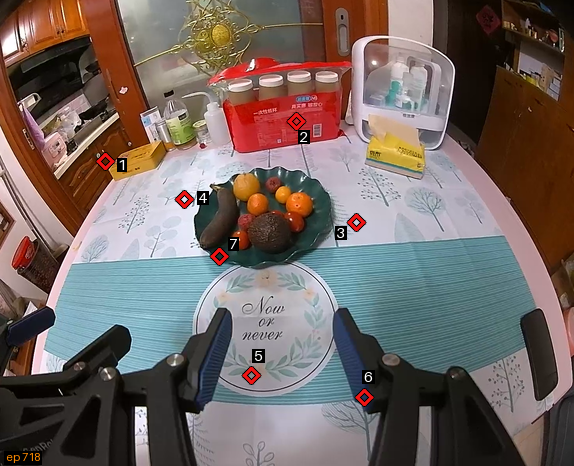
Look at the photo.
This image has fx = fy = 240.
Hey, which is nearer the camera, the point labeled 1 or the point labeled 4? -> point labeled 4
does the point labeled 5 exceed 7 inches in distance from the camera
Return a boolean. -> true
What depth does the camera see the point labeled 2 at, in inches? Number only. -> 21.4
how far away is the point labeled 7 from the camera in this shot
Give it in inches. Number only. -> 14.1
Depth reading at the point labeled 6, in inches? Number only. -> 2.5
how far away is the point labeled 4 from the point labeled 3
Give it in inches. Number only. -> 14.4
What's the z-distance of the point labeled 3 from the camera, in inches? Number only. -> 16.0
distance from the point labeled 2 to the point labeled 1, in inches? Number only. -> 61.6
